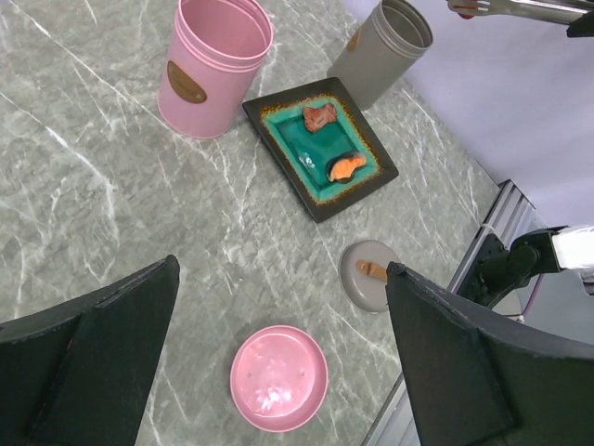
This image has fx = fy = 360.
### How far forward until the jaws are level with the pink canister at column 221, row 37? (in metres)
0.389 m

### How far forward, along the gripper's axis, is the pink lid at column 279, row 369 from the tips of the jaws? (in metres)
0.060 m

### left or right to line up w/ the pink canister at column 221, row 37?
left

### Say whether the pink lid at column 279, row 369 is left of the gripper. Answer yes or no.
yes

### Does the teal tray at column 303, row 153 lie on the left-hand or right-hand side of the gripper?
right

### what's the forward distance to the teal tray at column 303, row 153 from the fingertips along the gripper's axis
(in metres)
0.360 m

